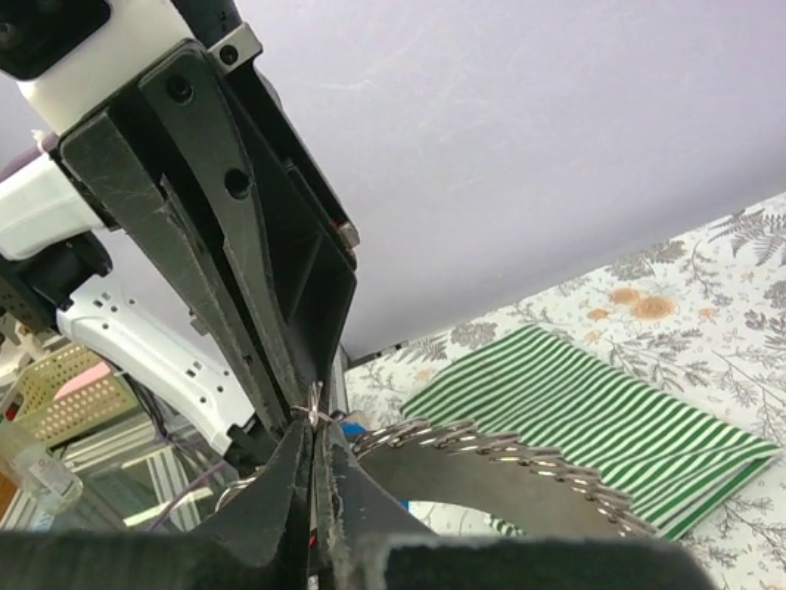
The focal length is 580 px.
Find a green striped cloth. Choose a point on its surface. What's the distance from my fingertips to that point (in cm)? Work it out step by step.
Where the fingertips would meet: at (316, 432), depth ≈ 14.9 cm
Green striped cloth: at (659, 450), depth ≈ 47.8 cm
Ahead = object depth - fingertip depth = 47.8 - 14.9 = 32.9 cm
Right of the fingertips ≈ 28.6 cm
Down from the fingertips ≈ 5.7 cm
Straight-line distance = sqrt(ahead^2 + right^2 + down^2) = sqrt(32.9^2 + 28.6^2 + 5.7^2) = 44.0 cm
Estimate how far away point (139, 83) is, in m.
0.18
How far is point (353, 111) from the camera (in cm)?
67.3
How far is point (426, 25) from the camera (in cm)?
62.5
